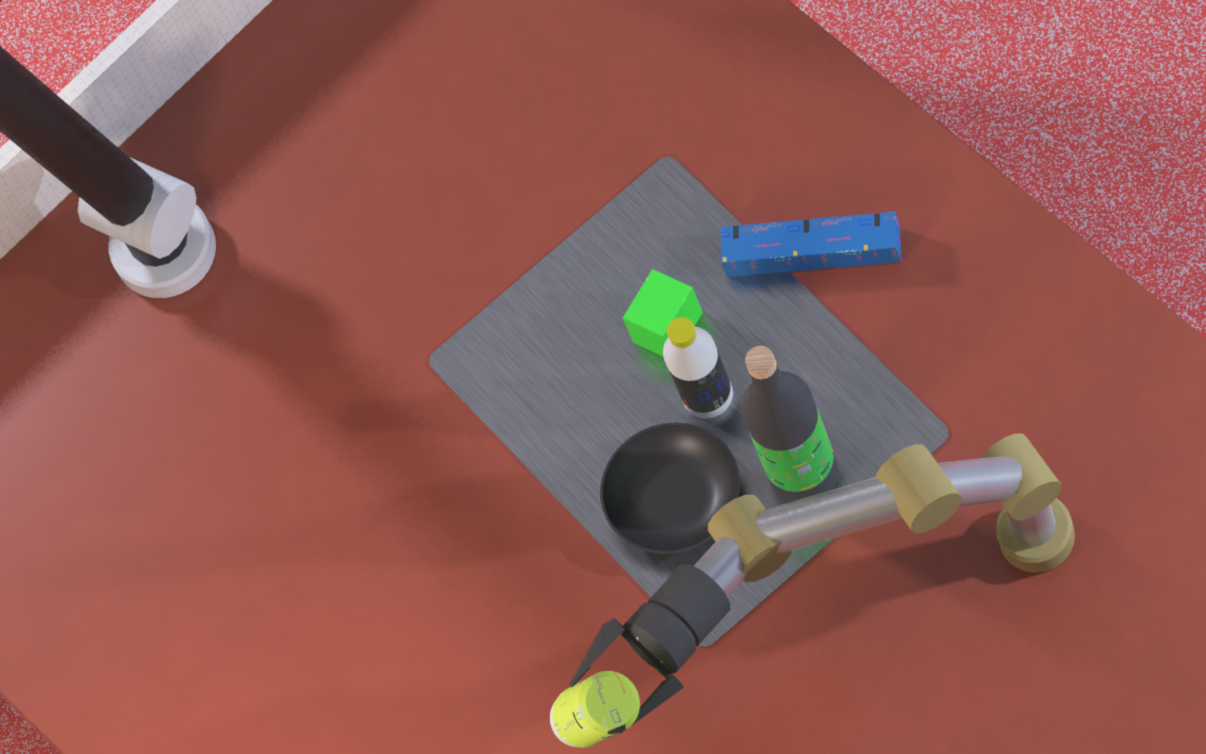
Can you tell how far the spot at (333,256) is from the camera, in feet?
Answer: about 19.1 feet
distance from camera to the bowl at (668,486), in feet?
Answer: about 18.5 feet
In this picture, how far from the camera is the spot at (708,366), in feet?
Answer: about 18.2 feet
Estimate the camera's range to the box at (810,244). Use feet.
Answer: about 18.6 feet
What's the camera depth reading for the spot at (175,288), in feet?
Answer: about 19.1 feet
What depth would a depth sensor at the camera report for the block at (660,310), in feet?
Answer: about 18.5 feet
